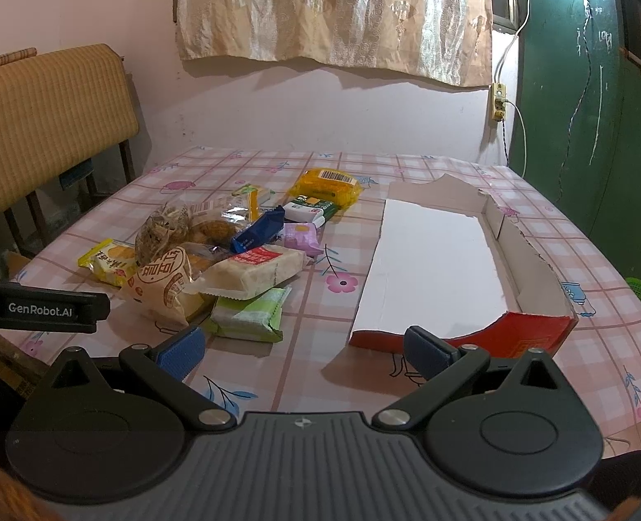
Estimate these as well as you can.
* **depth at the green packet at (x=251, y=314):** 213 millimetres
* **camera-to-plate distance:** plate not visible
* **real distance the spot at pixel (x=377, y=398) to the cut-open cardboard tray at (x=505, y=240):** 243 millimetres
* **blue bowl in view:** no
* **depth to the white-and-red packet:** 221 millimetres
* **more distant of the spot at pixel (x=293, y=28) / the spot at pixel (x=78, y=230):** the spot at pixel (x=293, y=28)
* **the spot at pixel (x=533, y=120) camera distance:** 842 millimetres
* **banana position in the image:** not in frame
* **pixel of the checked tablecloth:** (x=406, y=166)
